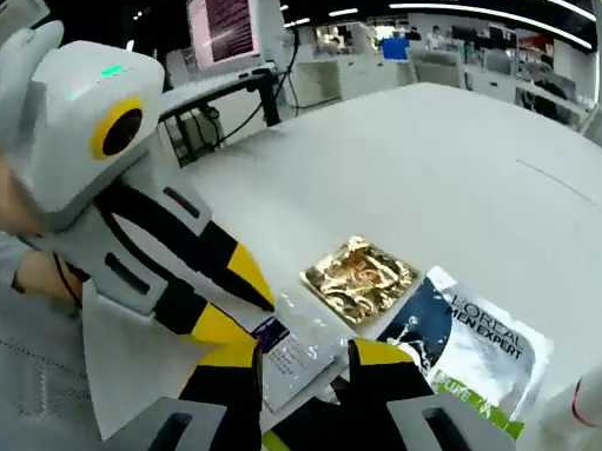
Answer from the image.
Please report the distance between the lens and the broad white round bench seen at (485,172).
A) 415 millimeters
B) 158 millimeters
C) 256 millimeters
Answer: C
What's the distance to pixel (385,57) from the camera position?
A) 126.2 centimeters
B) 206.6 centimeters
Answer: B
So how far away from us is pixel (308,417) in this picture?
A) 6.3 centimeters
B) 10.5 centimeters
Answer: B
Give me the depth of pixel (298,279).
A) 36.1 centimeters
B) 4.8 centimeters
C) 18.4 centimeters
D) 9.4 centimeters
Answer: C
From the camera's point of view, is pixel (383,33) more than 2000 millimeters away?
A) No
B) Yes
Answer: B
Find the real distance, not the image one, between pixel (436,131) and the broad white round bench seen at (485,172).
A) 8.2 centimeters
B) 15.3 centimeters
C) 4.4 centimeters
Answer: B
